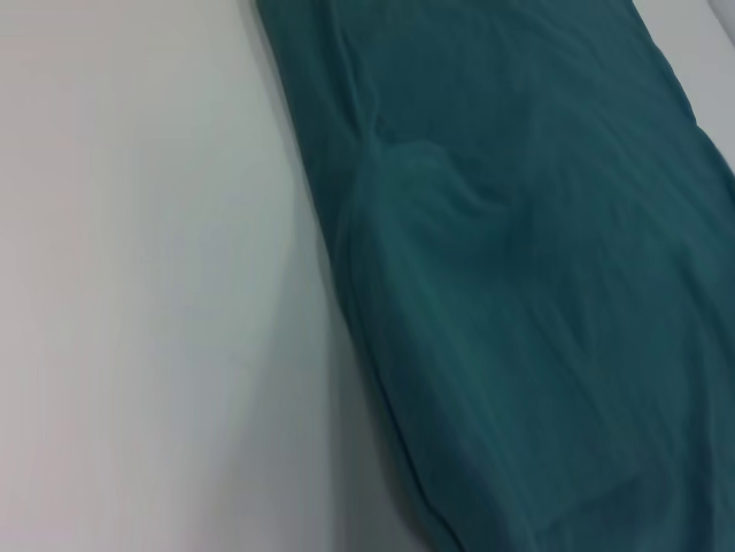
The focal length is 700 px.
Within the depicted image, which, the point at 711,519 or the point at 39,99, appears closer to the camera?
the point at 39,99

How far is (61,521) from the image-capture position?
171 mm

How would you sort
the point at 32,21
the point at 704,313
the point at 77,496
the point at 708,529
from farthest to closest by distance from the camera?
the point at 704,313 > the point at 708,529 > the point at 32,21 > the point at 77,496

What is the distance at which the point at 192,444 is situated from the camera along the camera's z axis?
201 millimetres

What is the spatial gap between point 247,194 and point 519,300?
5.70 inches

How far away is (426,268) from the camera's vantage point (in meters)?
0.299

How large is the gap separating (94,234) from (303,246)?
0.260 ft

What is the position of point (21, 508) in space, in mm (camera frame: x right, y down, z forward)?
(-80, 54, 167)

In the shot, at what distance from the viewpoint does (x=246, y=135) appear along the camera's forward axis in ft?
0.916

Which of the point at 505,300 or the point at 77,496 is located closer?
the point at 77,496

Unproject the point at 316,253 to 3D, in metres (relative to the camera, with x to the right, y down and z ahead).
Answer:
(-0.017, -0.010, 0.271)

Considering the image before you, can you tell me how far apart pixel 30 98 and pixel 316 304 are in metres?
0.116

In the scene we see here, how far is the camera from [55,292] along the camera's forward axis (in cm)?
19.9

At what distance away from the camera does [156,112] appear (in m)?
0.257

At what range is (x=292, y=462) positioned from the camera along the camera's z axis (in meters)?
0.219

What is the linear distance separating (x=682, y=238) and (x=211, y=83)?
1.158 ft

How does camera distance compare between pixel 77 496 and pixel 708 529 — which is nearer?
pixel 77 496

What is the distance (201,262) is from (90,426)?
68mm

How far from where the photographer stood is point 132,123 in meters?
0.247

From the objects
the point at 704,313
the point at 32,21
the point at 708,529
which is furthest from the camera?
the point at 704,313

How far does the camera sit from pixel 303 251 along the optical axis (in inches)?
10.51

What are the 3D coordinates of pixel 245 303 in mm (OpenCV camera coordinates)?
(-39, 8, 238)

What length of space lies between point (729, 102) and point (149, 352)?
2.487 ft
